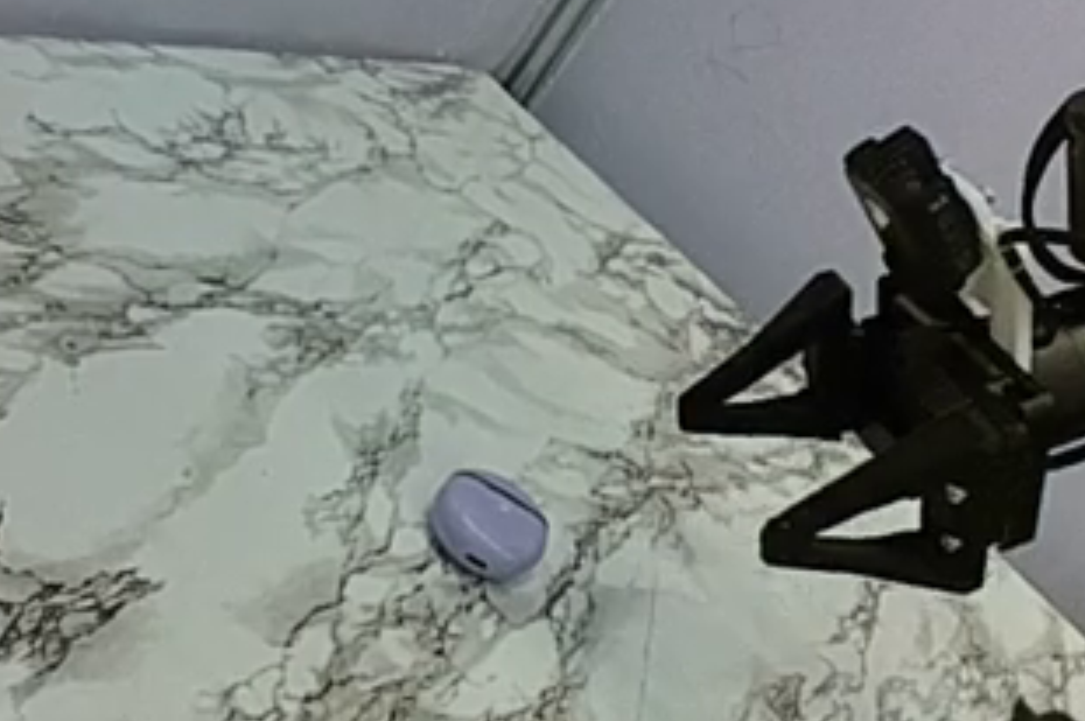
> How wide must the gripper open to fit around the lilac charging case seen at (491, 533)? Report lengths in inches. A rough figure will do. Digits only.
2
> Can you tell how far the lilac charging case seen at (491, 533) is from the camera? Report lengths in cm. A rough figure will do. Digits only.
45
